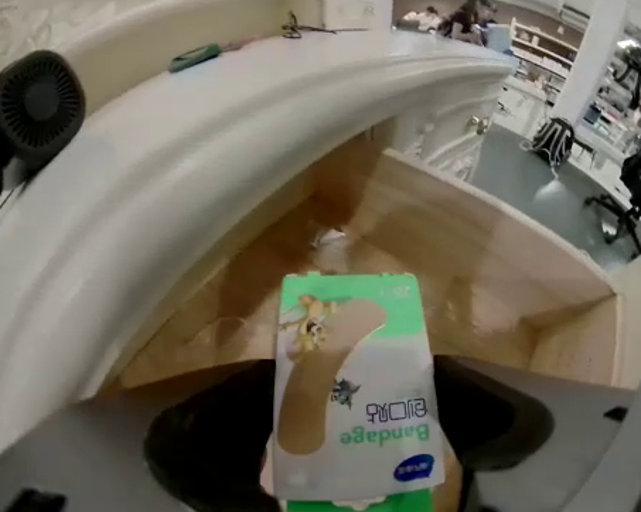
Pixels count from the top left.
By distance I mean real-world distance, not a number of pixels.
est. distance the point at column 338, row 109 to the point at column 276, row 290 = 15 cm
open drawer position in the image = column 510, row 277
viewer distance to the small pale scrap = 20 cm
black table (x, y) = not found
